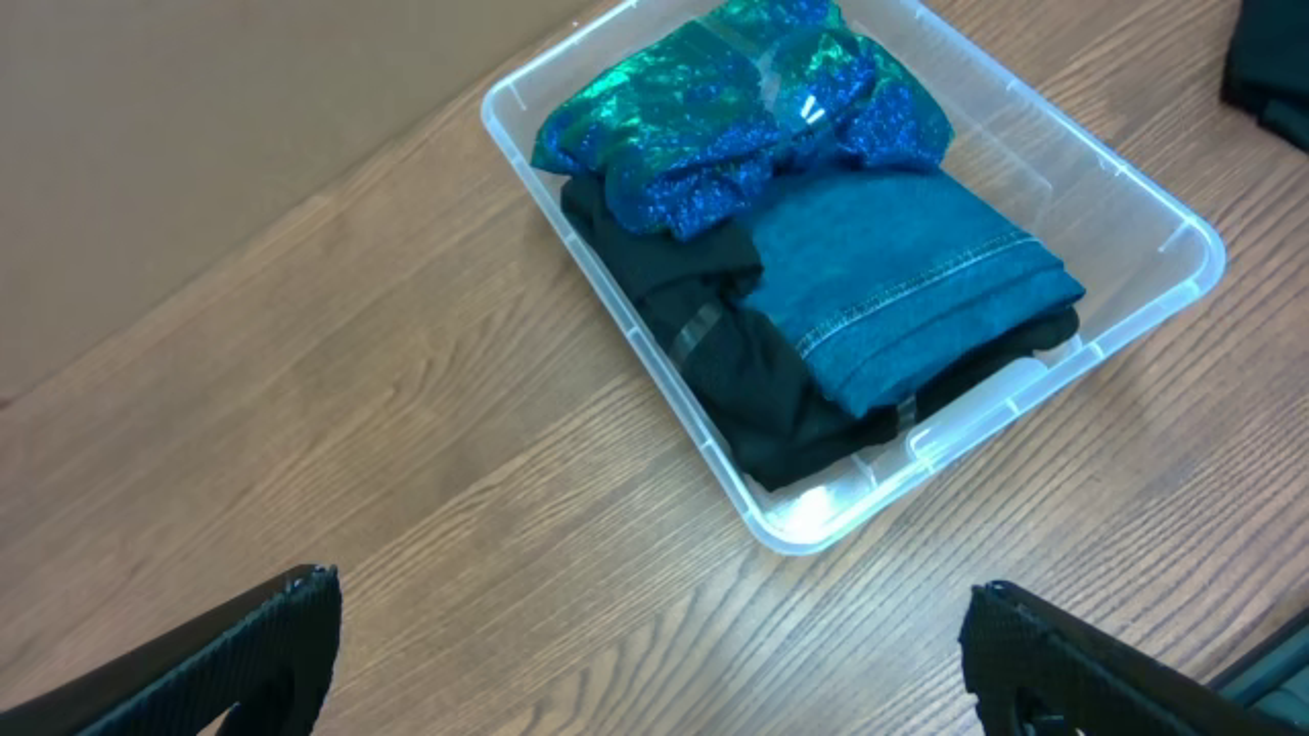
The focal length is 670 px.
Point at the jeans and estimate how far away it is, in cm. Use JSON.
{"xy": [907, 274], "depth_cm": 39.1}
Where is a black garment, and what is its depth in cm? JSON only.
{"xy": [788, 430], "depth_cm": 39.3}
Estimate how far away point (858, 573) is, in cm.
43.3
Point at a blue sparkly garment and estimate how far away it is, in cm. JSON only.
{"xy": [765, 93], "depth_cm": 40.6}
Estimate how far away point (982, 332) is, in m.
0.37
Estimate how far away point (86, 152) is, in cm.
53.4
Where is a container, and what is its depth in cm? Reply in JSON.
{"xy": [1138, 248], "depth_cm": 36.3}
